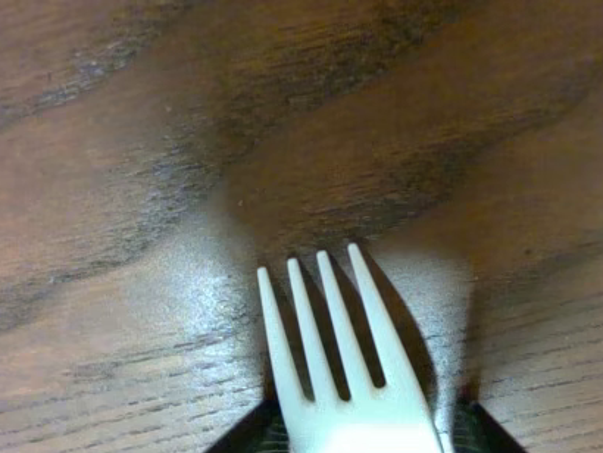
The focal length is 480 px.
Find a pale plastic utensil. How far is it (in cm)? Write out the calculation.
Position in the image: (364, 439)
Edges: (283, 418), (415, 376)
Apparent size = sqrt((415 - 283)^2 + (418 - 376)^2) = 139 px
True size ≈ 2.5 cm
Distance from the camera = focal length * true size / apparent size = 480 * 2.5 / 139 = 8.6 cm
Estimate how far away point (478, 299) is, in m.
0.081
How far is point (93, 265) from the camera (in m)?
0.079
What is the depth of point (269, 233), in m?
0.075
